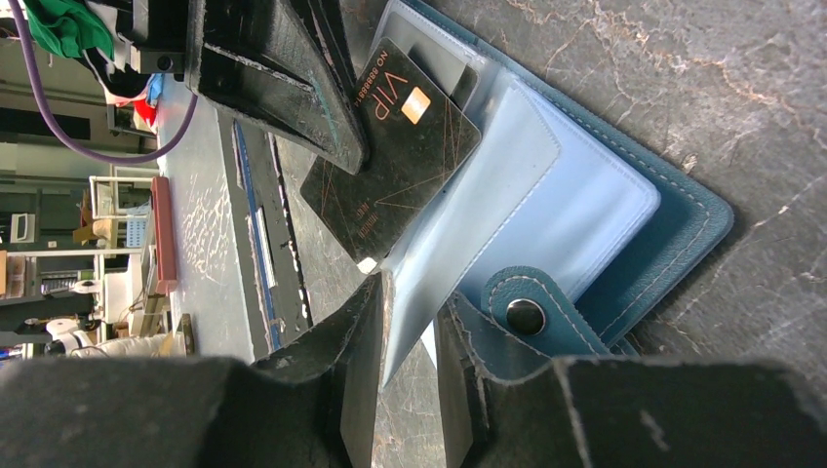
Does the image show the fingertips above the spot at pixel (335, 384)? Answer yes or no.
Yes.
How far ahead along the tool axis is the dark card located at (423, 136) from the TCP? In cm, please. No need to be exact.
Estimated 4 centimetres.
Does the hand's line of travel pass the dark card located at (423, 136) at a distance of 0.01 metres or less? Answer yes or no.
no
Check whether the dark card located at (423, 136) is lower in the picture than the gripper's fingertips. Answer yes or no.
No.
